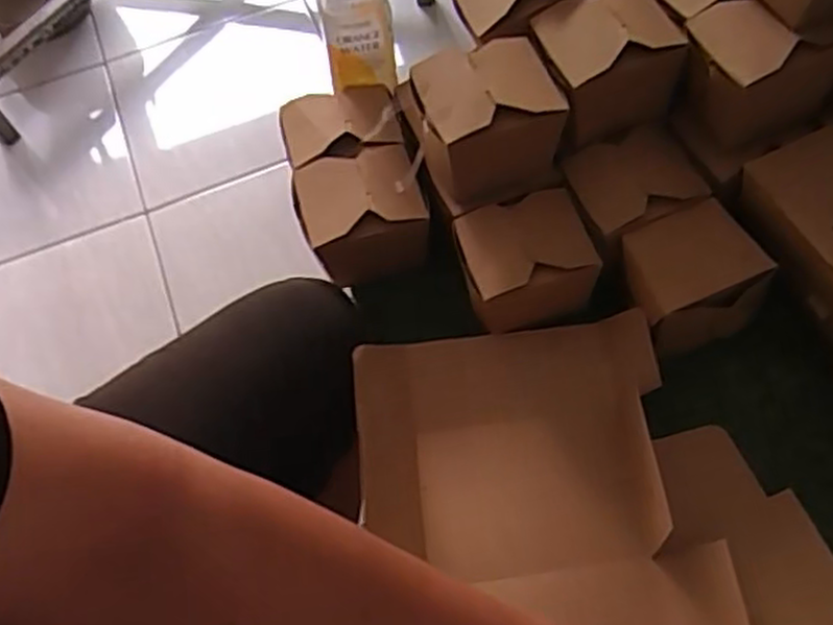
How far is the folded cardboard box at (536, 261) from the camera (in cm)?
61.9
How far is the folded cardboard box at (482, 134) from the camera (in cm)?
60.2
